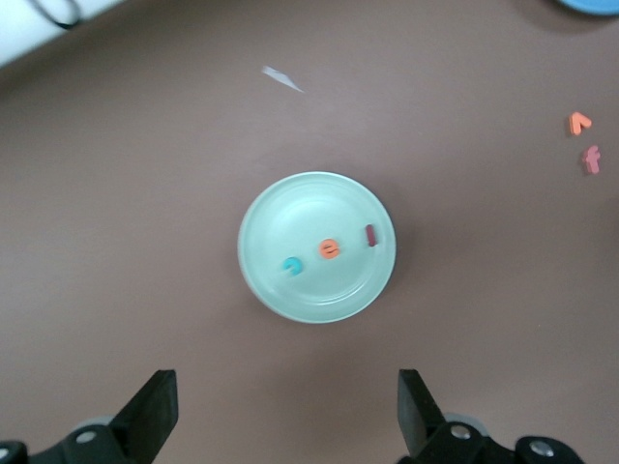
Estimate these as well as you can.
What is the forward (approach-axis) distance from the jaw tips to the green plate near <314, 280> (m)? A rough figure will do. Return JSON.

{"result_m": 0.34}

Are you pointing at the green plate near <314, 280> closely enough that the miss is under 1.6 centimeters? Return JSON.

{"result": false}

